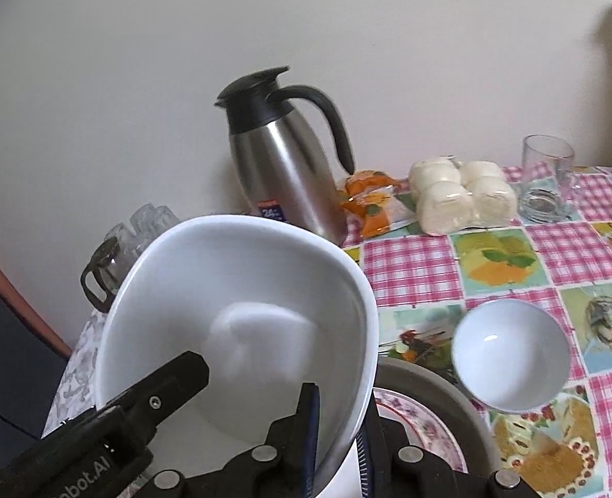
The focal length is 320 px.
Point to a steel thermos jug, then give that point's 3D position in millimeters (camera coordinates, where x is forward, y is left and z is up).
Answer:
[285, 162], at (390, 26, 109)

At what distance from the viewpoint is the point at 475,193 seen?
375 mm

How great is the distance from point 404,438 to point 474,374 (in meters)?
0.216

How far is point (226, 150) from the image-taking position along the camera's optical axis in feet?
1.955

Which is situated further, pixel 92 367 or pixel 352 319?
pixel 92 367

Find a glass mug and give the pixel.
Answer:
[545,175]

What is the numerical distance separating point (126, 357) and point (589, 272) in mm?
471

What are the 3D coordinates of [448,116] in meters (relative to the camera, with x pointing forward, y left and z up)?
(0.493, -0.242, 0.247)

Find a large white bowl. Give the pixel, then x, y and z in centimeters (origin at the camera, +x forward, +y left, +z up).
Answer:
(244, 327), at (16.6, 3.4, -4.2)

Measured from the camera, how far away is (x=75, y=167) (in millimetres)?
631

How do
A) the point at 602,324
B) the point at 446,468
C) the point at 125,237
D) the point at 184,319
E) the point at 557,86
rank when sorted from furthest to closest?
the point at 125,237 > the point at 557,86 > the point at 602,324 > the point at 184,319 > the point at 446,468

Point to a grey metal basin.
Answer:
[451, 398]

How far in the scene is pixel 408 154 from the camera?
55.3 centimetres

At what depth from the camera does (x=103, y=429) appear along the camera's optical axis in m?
0.058

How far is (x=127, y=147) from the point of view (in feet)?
1.969

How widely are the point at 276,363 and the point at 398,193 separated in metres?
0.388

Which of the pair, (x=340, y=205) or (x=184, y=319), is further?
(x=340, y=205)

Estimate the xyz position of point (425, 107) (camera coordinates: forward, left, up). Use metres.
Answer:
(0.493, -0.199, 0.258)

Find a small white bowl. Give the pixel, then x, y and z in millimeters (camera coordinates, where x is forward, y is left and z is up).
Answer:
[510, 352], at (248, -197, -92)

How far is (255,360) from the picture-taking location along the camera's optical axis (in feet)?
0.527

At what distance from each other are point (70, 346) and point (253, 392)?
162.1 cm

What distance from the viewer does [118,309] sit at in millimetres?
120
